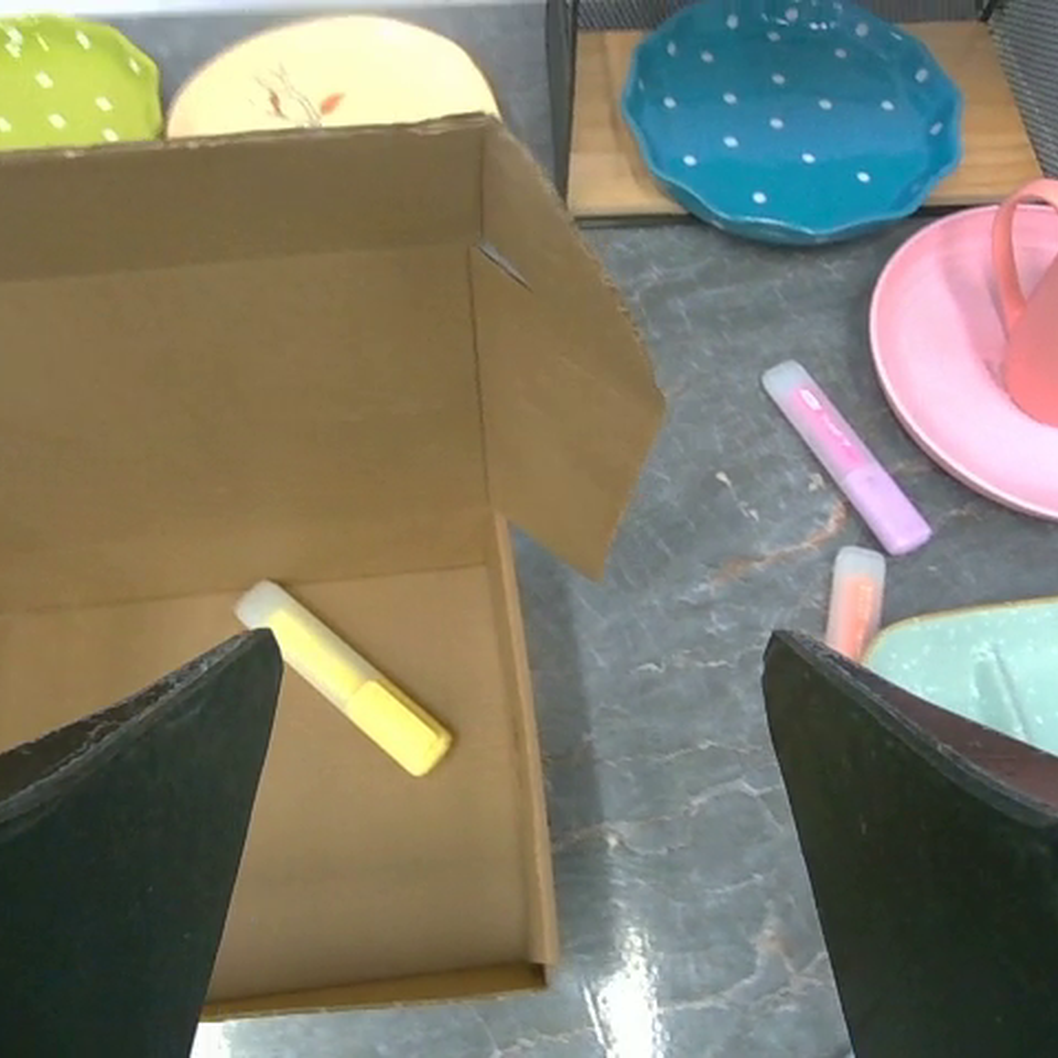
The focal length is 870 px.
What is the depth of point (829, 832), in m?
0.12
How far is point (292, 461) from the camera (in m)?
0.30
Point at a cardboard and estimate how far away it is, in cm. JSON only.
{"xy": [159, 375], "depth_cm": 25.1}
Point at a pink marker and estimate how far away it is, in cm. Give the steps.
Pixel: (790, 386)
Edges: (778, 367), (915, 548)
Span in pixels = √((915 - 778)² + (548 - 367)²) = 227 px
Physical span ≈ 11.7 cm
Distance = focal length · physical span / span in pixels = 870 · 11.7 / 227 = 44.8 cm
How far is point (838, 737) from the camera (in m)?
0.11
